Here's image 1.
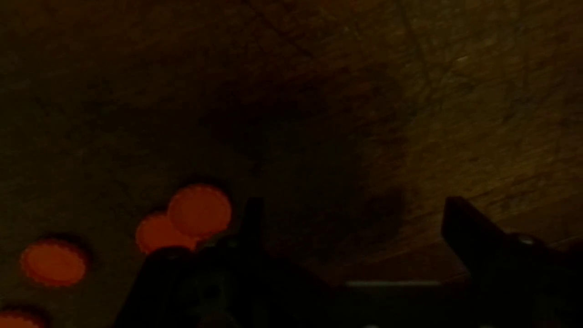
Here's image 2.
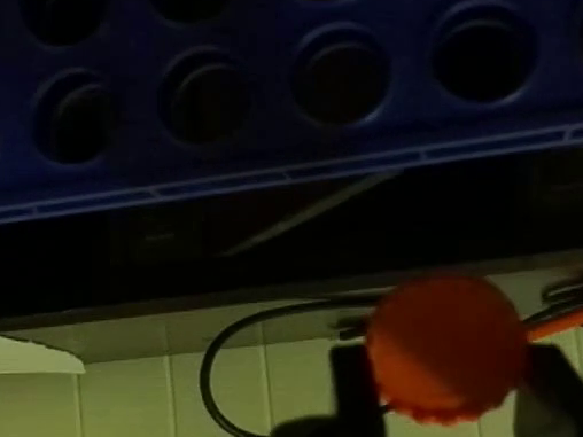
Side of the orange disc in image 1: left.
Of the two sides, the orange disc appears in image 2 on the right.
